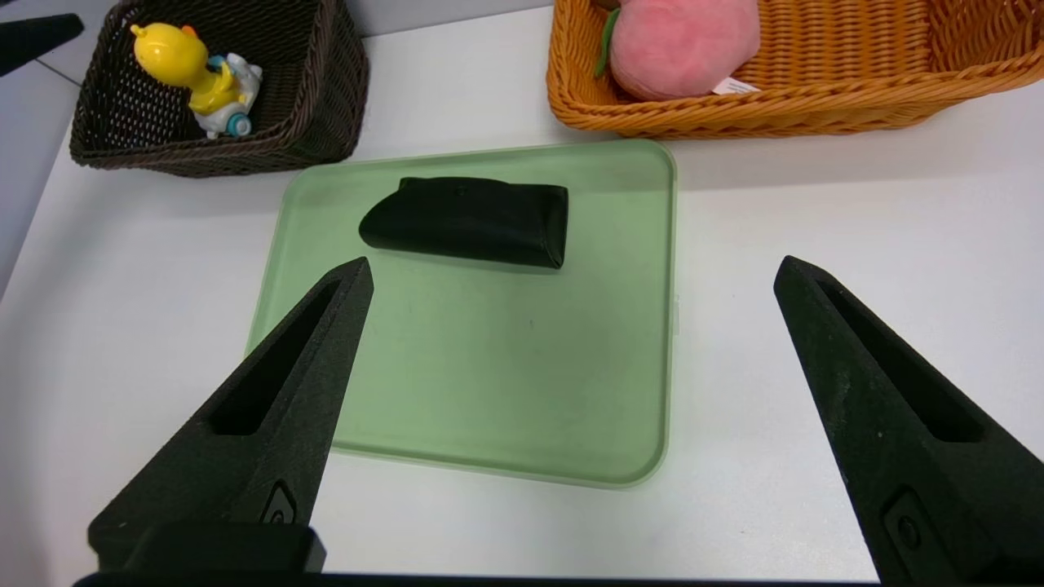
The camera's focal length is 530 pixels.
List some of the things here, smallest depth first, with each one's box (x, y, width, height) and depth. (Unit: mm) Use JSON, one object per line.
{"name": "pink plush toy", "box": [608, 0, 152, 101], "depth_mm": 363}
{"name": "green tray", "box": [249, 140, 426, 346], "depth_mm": 401}
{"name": "orange wicker basket", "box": [546, 0, 498, 139], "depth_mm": 401}
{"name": "dark brown wicker basket", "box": [70, 0, 299, 177], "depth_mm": 431}
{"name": "yellow duck toy", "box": [130, 23, 132, 115], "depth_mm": 531}

